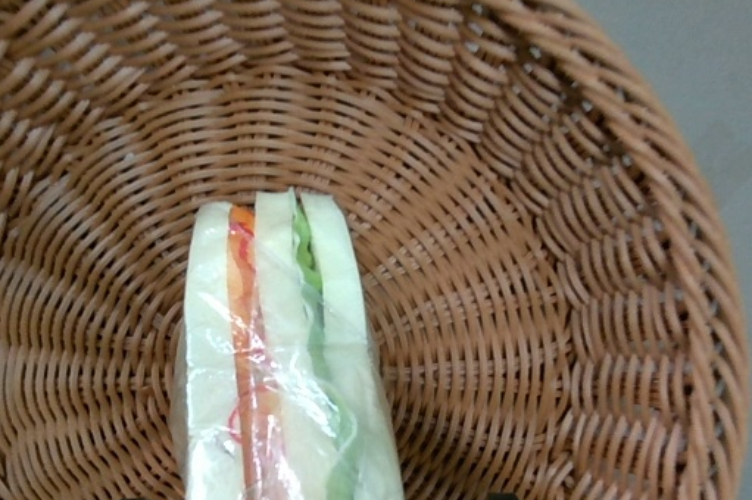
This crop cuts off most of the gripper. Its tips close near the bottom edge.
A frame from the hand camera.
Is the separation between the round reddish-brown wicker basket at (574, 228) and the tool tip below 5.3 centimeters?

No

